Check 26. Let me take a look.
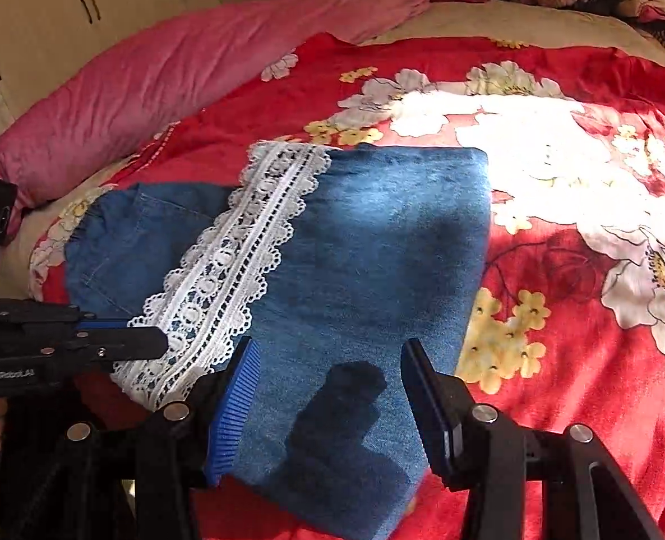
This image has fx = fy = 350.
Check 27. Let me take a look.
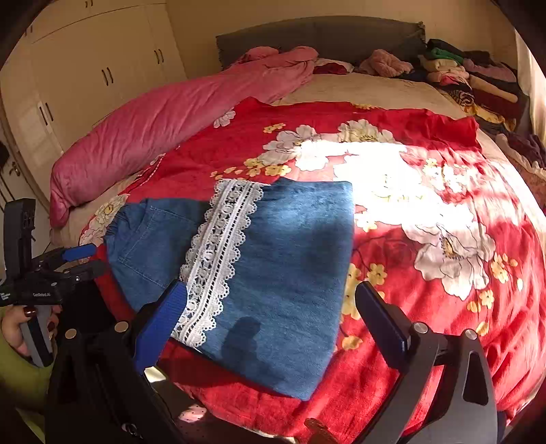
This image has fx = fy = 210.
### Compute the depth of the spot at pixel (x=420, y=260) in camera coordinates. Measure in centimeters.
18.3cm.

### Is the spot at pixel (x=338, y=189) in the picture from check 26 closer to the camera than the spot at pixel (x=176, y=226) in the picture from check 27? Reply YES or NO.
YES.

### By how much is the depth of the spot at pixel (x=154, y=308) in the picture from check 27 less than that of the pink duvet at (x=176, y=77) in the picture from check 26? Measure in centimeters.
42.9cm.

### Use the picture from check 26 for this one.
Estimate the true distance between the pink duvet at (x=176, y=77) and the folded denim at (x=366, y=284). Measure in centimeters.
56.7cm.

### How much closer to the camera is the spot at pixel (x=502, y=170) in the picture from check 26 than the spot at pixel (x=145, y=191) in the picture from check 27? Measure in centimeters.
16.7cm.

